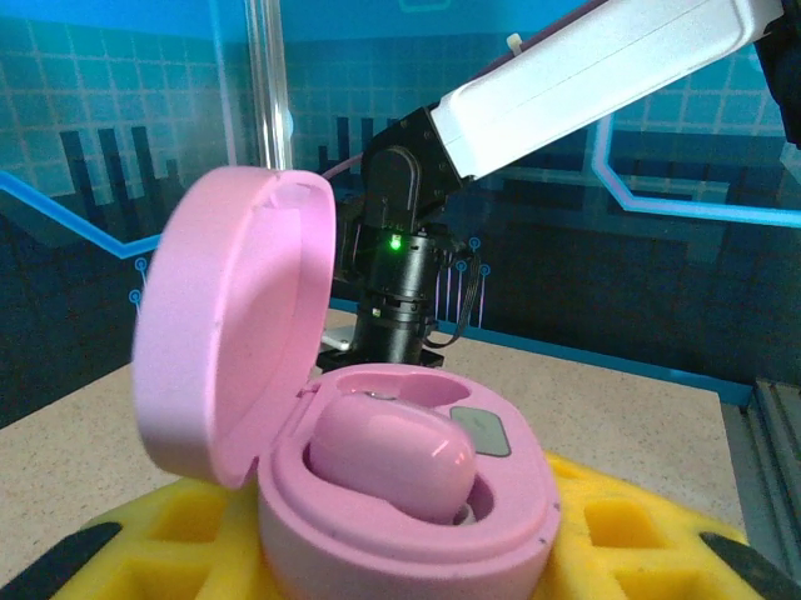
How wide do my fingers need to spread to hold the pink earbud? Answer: 1.3 cm
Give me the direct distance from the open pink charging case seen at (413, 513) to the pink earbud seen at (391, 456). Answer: 0.8 cm
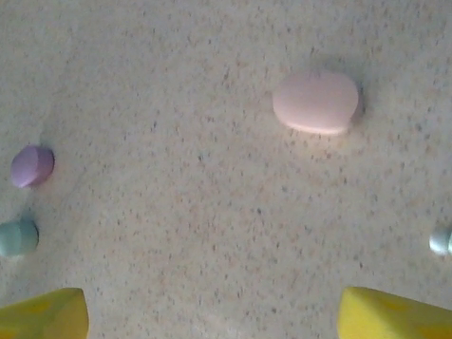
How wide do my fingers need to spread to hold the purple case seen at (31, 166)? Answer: 5.3 cm
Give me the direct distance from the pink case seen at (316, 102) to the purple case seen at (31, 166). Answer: 33.0 cm
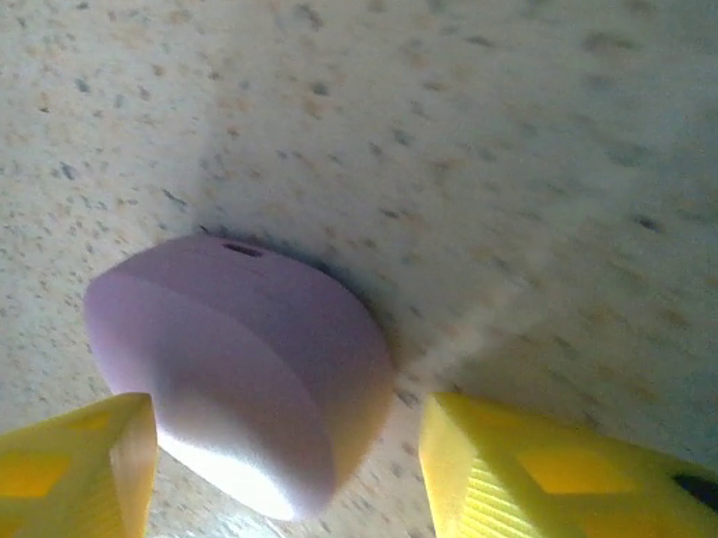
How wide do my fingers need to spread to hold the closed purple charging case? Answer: 5.1 cm
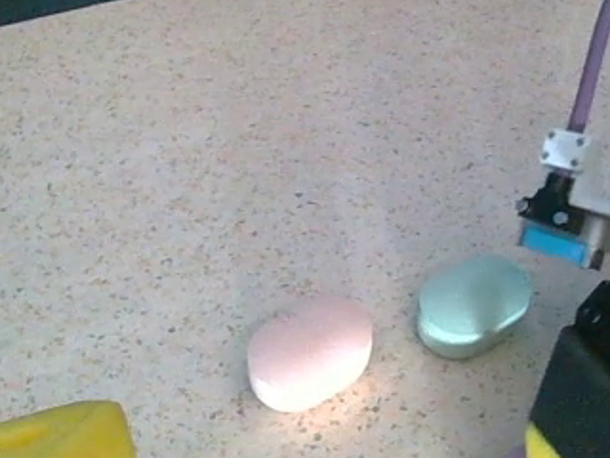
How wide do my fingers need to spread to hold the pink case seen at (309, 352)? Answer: 4.2 cm
